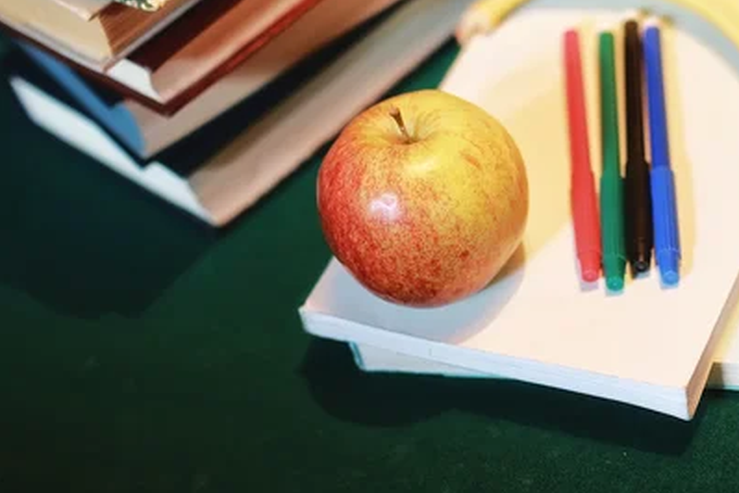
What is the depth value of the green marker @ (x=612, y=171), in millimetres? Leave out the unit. 725
